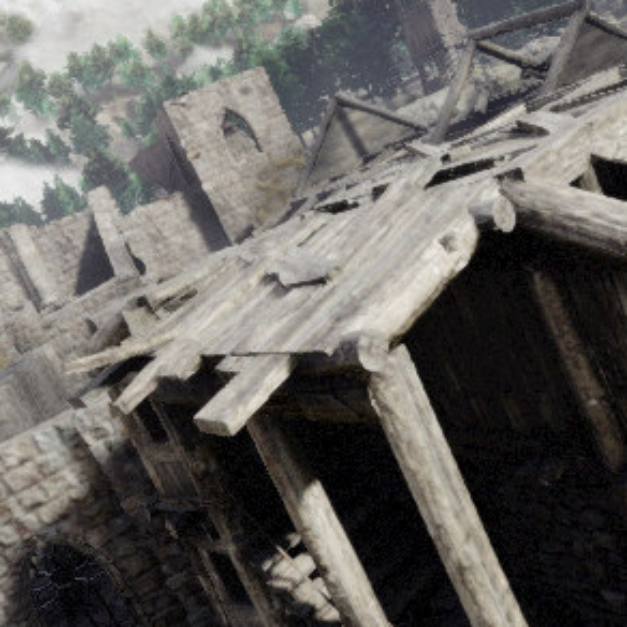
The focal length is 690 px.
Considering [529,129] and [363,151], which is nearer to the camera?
[529,129]

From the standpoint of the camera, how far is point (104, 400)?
14.7m

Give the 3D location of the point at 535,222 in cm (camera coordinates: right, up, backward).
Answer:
(201, 83, -592)

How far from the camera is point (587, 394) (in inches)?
254

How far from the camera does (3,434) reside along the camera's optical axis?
23.7 metres

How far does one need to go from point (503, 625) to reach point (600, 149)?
4.54 meters

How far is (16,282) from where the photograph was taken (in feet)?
138

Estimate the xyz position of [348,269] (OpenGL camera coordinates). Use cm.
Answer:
(35, 42, -630)

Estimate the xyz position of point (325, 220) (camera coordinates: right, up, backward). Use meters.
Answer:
(0.18, 1.14, -8.28)

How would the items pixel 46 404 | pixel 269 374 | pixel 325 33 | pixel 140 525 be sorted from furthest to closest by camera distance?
pixel 325 33
pixel 46 404
pixel 140 525
pixel 269 374

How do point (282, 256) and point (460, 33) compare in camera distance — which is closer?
point (282, 256)

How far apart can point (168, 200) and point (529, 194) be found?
115 feet

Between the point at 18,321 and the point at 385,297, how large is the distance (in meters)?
31.0

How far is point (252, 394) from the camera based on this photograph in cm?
528

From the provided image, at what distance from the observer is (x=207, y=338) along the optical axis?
6.99 meters

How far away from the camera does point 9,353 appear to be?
110ft

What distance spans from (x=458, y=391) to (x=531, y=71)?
21.7 meters

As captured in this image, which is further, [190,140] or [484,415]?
[190,140]

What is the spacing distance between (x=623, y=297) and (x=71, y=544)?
13123 millimetres

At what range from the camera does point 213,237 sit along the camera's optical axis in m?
40.2

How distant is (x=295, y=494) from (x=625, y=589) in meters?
3.88

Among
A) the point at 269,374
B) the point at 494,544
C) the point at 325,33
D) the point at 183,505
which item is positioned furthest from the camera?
the point at 325,33

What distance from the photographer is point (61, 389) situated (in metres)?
33.0
